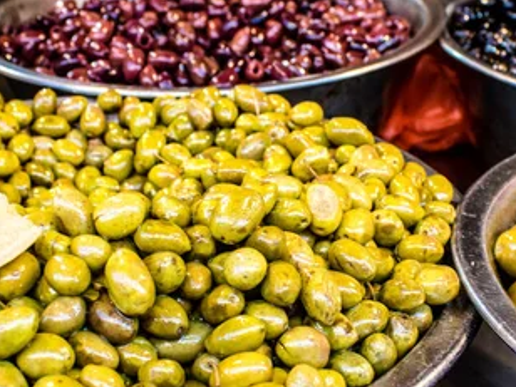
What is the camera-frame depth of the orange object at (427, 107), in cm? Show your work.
Edge pixels: (431, 50), (430, 152)
True span parallel to the image plane: about 8.0 cm
Span in pixels = sqrt((431 - 430)^2 + (152 - 50)^2) = 102 px
Focal length: about 1090 px
Distance = focal length * true span / span in pixels = 1090 * 8.0 / 102 = 85.5 cm
